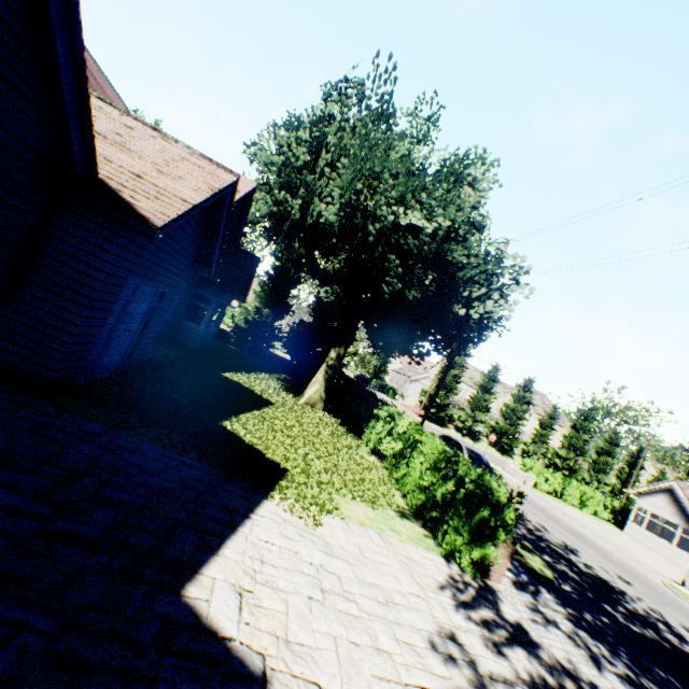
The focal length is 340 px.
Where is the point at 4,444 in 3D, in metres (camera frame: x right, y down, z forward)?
(-3.99, 1.17, 4.04)

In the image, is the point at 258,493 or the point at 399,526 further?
the point at 399,526

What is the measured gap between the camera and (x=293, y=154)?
12.0m

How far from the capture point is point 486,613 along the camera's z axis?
18.0ft

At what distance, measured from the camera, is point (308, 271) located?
56.5ft

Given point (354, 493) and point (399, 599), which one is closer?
point (399, 599)

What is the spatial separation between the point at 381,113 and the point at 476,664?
1411 centimetres

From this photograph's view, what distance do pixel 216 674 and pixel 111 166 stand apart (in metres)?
7.13

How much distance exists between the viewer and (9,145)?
175 inches

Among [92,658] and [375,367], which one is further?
[375,367]

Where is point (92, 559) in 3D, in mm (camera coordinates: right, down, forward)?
(-2301, 1958, 3141)

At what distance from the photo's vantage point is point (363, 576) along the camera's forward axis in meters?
4.88

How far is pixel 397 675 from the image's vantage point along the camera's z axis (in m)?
3.50

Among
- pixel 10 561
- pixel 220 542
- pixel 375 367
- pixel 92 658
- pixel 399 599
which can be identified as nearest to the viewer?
pixel 92 658

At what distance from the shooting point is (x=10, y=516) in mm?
3170

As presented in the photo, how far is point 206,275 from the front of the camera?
10.2m

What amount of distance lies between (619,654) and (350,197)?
1112cm

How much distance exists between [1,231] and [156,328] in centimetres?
471

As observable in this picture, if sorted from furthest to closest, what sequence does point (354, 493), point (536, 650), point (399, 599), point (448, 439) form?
point (448, 439) → point (354, 493) → point (536, 650) → point (399, 599)

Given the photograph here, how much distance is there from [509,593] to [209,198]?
962 cm

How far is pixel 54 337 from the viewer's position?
5.70 meters

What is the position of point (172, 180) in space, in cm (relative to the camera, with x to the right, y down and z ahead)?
(-325, -311, 653)

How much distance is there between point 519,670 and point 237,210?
682 inches
